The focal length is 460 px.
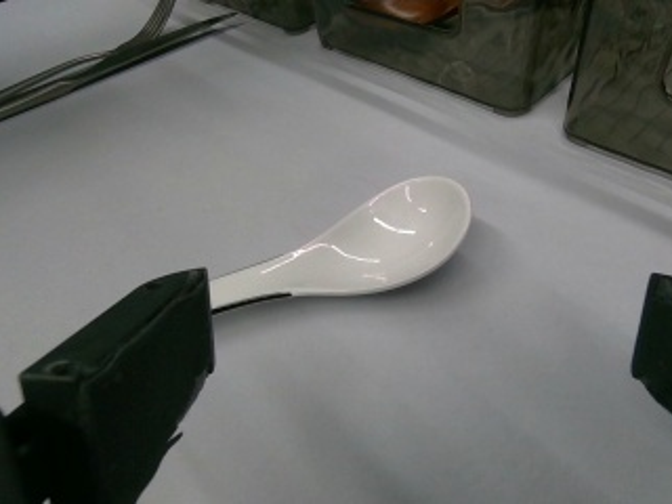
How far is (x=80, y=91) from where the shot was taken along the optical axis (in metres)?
0.309

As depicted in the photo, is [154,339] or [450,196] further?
[450,196]

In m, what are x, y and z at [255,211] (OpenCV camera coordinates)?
(-0.034, -0.018, 0.200)

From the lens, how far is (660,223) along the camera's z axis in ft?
0.506

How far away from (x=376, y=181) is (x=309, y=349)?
8.2 centimetres

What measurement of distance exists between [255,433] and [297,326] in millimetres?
37

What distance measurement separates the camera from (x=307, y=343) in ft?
0.500

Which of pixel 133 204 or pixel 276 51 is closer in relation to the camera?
pixel 133 204

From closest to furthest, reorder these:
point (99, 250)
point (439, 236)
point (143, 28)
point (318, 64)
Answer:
1. point (439, 236)
2. point (99, 250)
3. point (318, 64)
4. point (143, 28)

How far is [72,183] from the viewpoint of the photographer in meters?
0.241

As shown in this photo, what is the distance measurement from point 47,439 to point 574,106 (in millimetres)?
201

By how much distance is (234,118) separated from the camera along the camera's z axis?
25.3cm

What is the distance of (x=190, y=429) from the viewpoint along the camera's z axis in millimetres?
141

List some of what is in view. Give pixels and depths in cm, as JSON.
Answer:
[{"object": "white ceramic spoon", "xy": [383, 238], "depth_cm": 16.0}]

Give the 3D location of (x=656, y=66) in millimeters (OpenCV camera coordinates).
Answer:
(112, -65, 150)

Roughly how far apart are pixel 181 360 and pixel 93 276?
0.139 m

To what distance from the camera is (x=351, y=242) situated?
16.3cm

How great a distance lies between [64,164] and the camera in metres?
0.253
